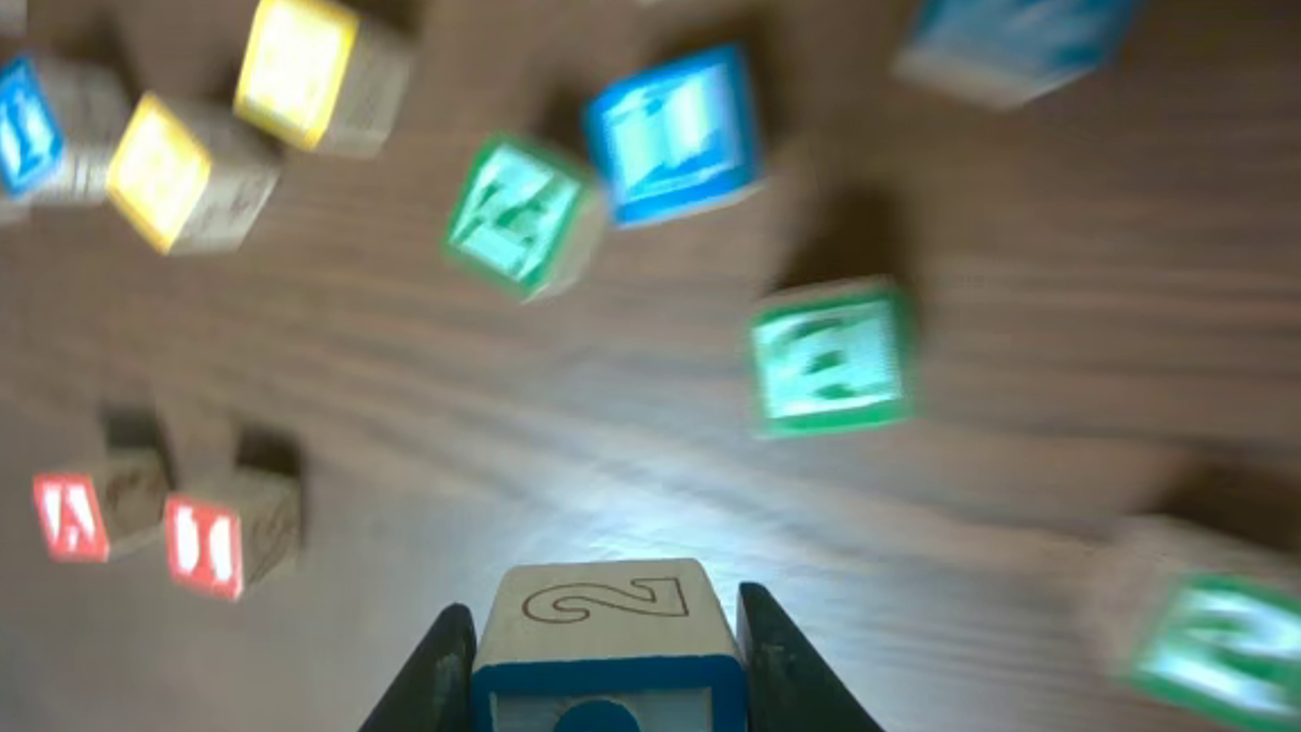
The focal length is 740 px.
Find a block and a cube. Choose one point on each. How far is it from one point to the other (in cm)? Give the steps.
Block: pixel (671, 118), depth ≈ 16.2 cm
Cube: pixel (195, 166), depth ≈ 20.7 cm
Gap across the image ≈ 13.0 cm
Depth gap = 20.7 - 16.2 = 4.5 cm
Total distance = sqrt(gap across the image^2 + depth gap^2) = sqrt(13.0^2 + 4.5^2) = 13.8 cm
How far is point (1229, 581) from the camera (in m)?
0.148
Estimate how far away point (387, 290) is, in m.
0.230
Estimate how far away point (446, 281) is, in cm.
22.3
